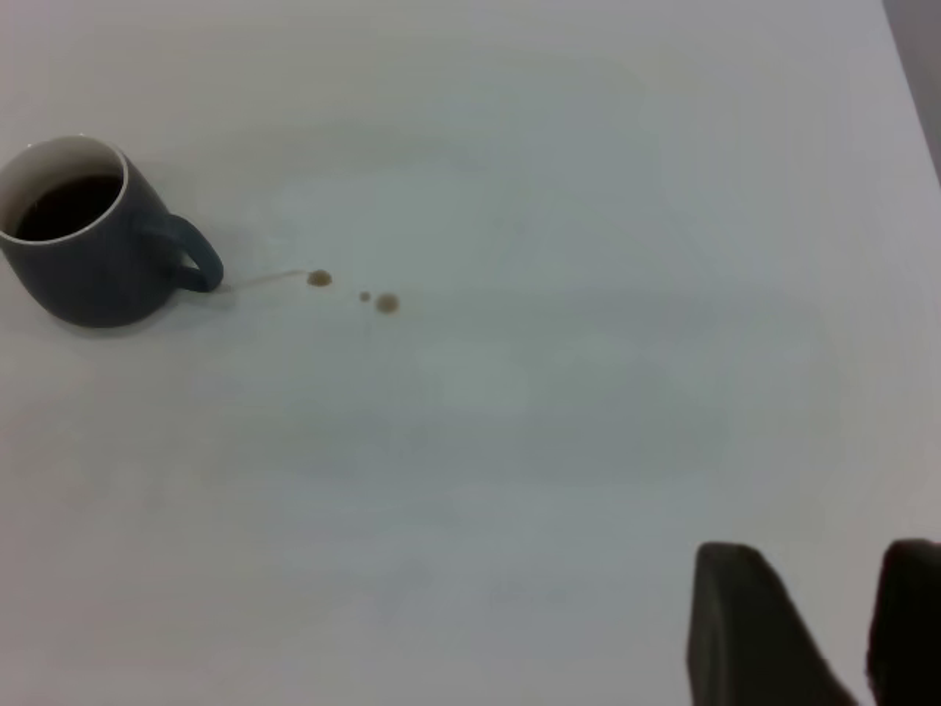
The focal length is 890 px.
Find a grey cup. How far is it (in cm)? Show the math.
Position in the image: (90, 236)
Endpoints: (35, 300), (151, 187)
Span in pixels = √((151 − 35)² + (300 − 187)²) = 162 px
Actual span ≈ 9.8 cm
Depth = focal length × actual span / span in pixels = 890 × 9.8 / 162 = 53.8 cm
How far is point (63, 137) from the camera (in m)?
0.51
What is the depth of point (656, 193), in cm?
60.9
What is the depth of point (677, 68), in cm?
66.8
